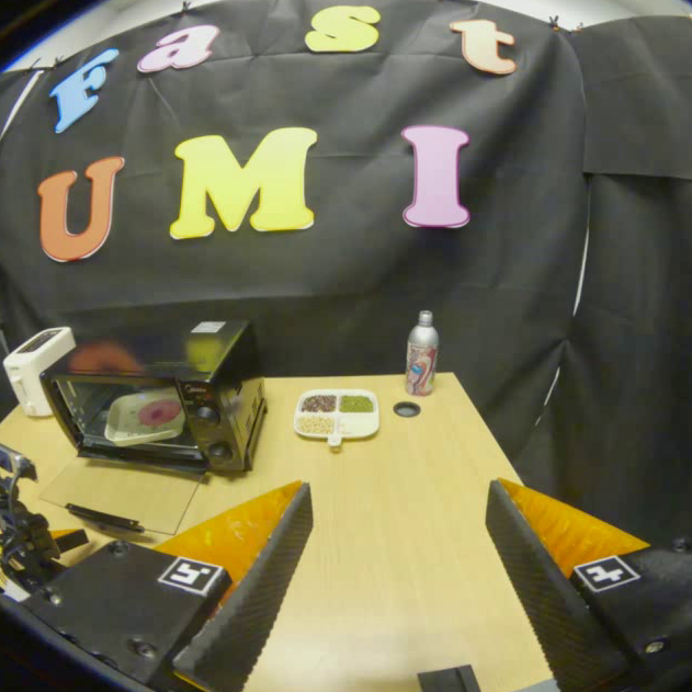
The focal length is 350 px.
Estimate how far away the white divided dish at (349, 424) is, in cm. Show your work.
Actual span: about 15.9 cm
Edges: (293, 418), (378, 418)
Span in pixels = 378 - 293 = 85 px
Distance from the camera = focal length * actual span / span in pixels = 350 * 15.9 / 85 = 65.5 cm
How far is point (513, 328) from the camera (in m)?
0.860
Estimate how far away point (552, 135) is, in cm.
66.9
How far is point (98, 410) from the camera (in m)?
0.463
